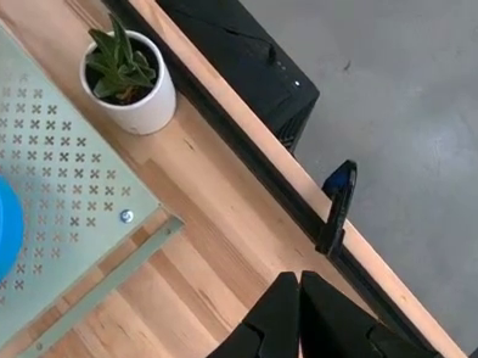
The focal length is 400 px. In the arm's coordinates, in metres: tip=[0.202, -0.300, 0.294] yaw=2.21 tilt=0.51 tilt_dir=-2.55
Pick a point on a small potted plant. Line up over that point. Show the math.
Small potted plant: at (125, 74)
Where the gripper would land: (273, 285)
Error right in the picture ≈ -0.128 m
Error up in the picture ≈ 0.183 m
Picture right, in the arm's axes = (cos(yaw), sin(yaw)) = (cos(2.21), sin(2.21)) = (-0.597, 0.803)
Picture up, in the arm's axes = (-sin(yaw), cos(yaw)) = (-0.803, -0.597)
Move = error right · picture right + error up · picture up = -0.128 · (-0.597, 0.803) + 0.183 · (-0.803, -0.597) = (-0.071, -0.212) m
Goal = tip + move = (0.202, -0.300) + (-0.071, -0.212) = (0.131, -0.512) m
Length of the move = √((-0.071)² + (-0.212)²) = 0.224 m
Lined up to begin with (within 0.02 m)? 0.224 ≥ 0.02, so no
